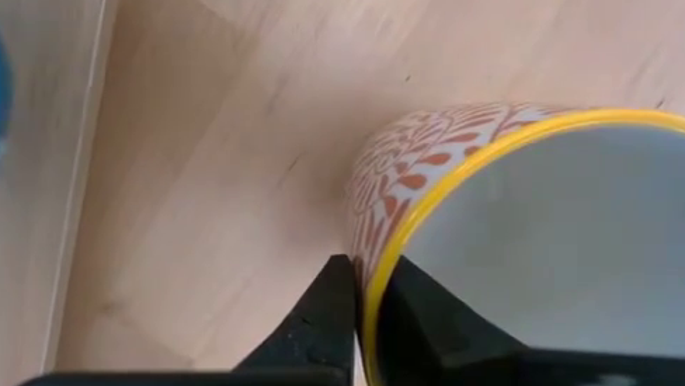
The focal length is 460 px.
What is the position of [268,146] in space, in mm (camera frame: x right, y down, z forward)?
(-29, -18, 177)

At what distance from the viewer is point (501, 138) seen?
86 millimetres

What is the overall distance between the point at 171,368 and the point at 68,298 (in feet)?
0.169

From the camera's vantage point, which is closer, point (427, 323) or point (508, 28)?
point (427, 323)

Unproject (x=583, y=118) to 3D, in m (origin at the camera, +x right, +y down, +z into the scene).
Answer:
(0.045, -0.014, 0.089)

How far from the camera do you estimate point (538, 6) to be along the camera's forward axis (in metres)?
0.190

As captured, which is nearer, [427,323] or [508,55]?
[427,323]

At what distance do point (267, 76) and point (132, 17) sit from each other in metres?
0.051

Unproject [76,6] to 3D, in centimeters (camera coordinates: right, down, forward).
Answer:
(-9.2, -6.5, 15.2)

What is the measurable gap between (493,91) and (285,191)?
0.095 meters

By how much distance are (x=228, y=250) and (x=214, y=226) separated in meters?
0.012

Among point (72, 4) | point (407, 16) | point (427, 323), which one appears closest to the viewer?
point (427, 323)

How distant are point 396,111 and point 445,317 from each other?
0.412ft

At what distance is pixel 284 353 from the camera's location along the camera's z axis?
0.061 m

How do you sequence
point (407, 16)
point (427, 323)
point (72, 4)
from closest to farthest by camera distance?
point (427, 323), point (72, 4), point (407, 16)

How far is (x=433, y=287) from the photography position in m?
0.084

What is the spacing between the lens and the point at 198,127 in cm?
17.0

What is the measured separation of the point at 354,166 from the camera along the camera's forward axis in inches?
6.96

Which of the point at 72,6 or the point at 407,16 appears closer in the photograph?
the point at 72,6

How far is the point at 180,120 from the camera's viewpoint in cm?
16.7

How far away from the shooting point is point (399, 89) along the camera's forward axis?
0.604ft

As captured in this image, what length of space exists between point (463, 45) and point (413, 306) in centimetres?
14.0

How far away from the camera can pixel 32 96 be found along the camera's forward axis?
6.06 inches
